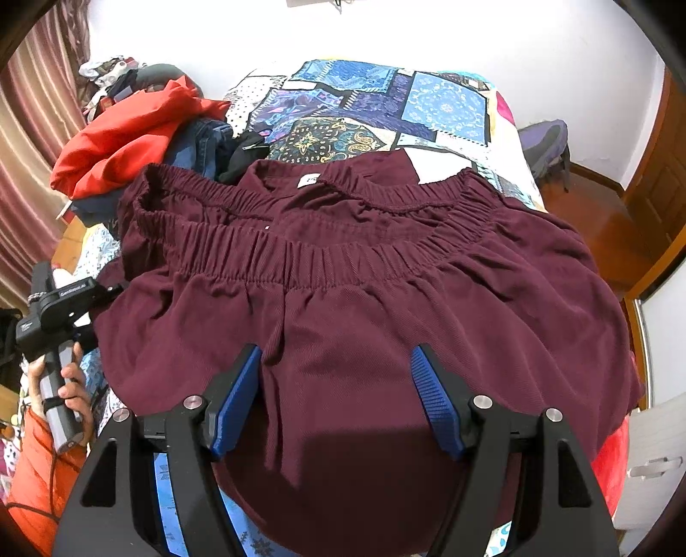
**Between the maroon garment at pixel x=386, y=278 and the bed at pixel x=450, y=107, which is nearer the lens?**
maroon garment

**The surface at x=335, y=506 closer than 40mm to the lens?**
nope

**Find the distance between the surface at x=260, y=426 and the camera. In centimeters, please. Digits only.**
11.3

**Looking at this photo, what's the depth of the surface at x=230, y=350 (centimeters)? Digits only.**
14.5

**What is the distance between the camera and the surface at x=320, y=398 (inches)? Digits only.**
4.8

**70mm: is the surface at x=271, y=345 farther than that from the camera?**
yep

